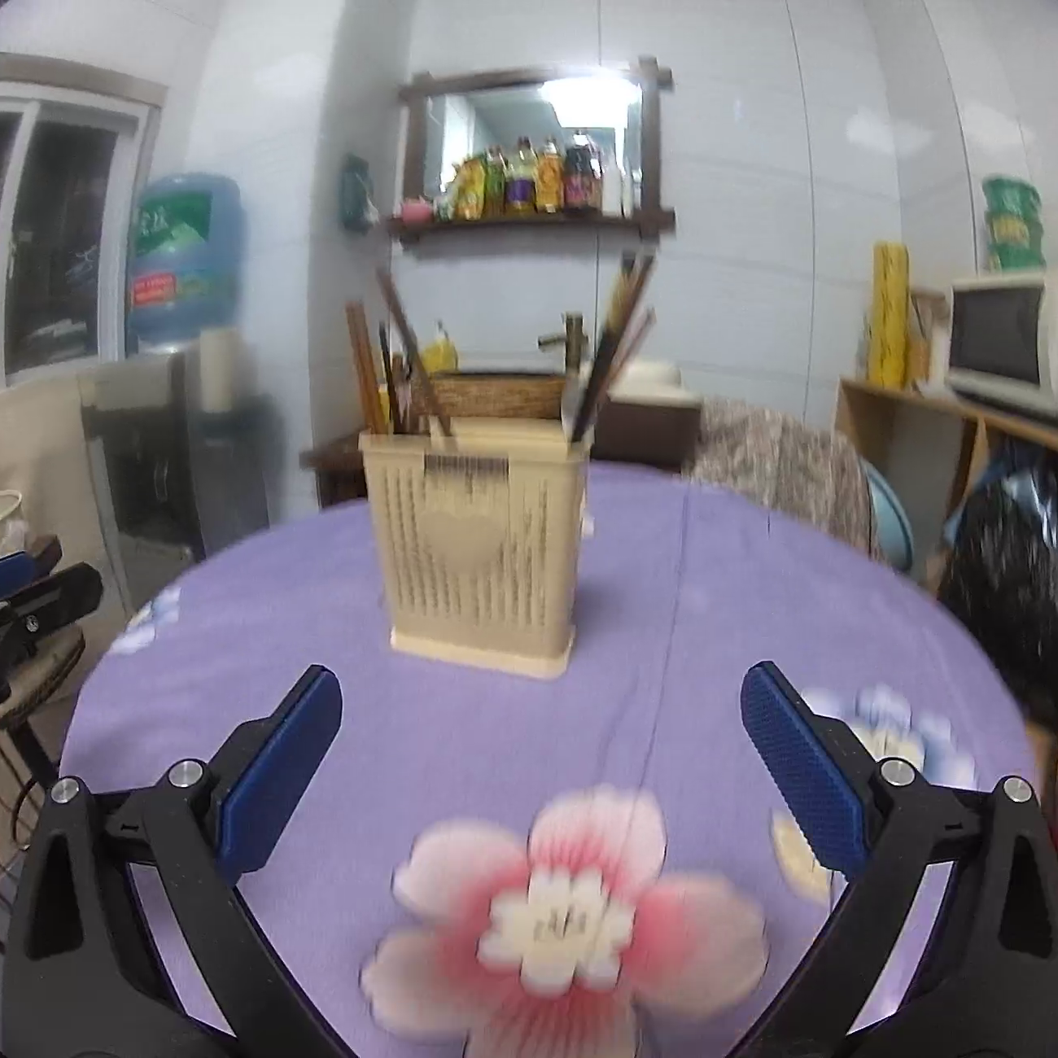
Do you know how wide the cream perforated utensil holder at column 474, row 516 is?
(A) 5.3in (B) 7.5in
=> A
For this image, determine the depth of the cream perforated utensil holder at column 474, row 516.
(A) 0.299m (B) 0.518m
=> A
